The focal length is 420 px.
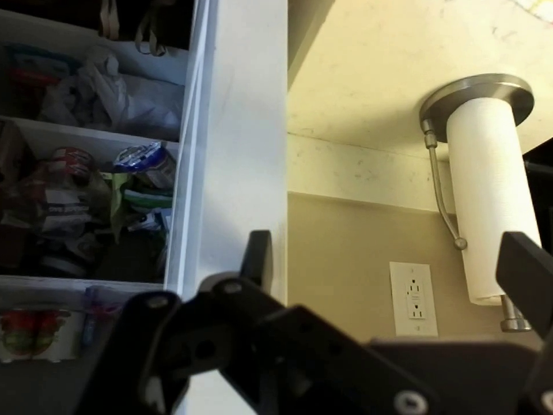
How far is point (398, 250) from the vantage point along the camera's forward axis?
2.447 ft

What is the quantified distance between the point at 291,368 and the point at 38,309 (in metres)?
1.227

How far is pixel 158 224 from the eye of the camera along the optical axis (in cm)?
117.8

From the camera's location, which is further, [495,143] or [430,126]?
[430,126]

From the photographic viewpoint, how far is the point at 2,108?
4.673 feet

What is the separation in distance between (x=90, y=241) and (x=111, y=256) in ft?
0.228

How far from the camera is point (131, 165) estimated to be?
3.335 ft

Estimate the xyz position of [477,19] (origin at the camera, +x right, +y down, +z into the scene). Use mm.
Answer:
(247, -231, 502)

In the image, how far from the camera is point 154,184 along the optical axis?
3.542 ft

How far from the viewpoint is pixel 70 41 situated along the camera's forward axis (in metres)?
1.225

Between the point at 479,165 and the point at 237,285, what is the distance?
571mm

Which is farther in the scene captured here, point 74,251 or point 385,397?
point 74,251

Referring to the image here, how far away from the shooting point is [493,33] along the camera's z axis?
0.523 metres

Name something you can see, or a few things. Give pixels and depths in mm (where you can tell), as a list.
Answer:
- door (248, 144)
- paper towel roll (492, 190): 571 mm

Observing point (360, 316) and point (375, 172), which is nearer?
point (360, 316)

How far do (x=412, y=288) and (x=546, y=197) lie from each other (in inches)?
13.56

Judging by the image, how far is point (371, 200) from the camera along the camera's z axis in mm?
768

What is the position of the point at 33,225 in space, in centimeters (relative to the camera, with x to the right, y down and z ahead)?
(-60.9, 4.6, 111.2)
